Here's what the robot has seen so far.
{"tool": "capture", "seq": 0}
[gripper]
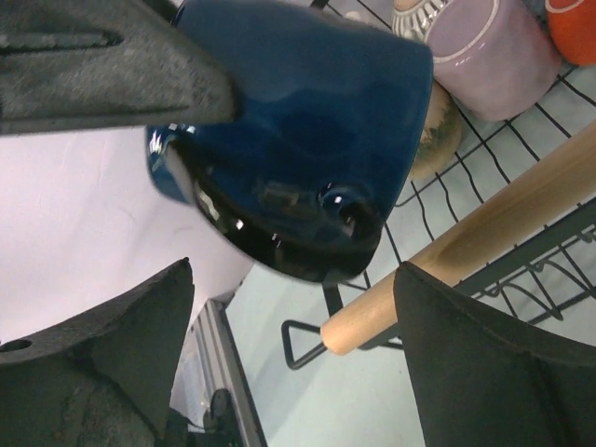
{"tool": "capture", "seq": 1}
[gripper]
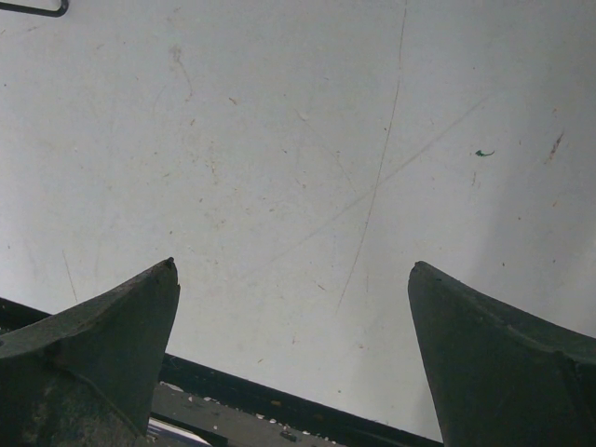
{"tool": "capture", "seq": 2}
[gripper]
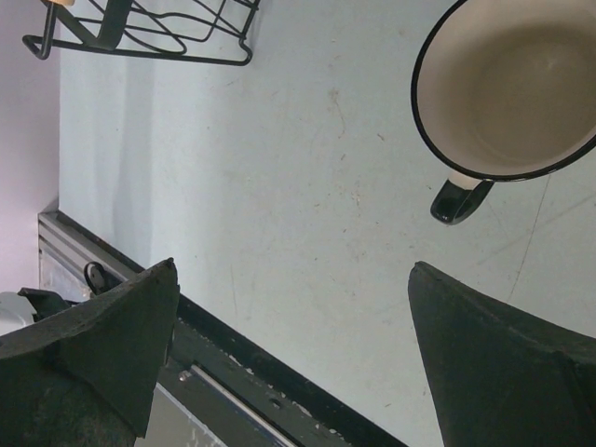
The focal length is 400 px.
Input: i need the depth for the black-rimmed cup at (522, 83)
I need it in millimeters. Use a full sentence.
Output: The distance between the camera and the black-rimmed cup at (522, 83) comes out to 246 millimeters.
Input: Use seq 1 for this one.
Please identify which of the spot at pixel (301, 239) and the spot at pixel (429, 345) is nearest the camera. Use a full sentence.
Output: Of the spot at pixel (301, 239) and the spot at pixel (429, 345), the one in front from the camera's view is the spot at pixel (429, 345).
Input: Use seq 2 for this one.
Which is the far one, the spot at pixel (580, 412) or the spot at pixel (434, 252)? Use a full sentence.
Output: In terms of distance to the camera, between the spot at pixel (580, 412) and the spot at pixel (434, 252) the larger belongs to the spot at pixel (434, 252).
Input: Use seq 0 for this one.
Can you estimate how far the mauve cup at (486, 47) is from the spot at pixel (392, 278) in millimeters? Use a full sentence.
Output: Between the spot at pixel (392, 278) and the mauve cup at (486, 47), the distance is 237 millimeters.
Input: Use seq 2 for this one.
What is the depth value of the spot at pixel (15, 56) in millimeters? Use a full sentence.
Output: The spot at pixel (15, 56) lies at roughly 626 millimeters from the camera.
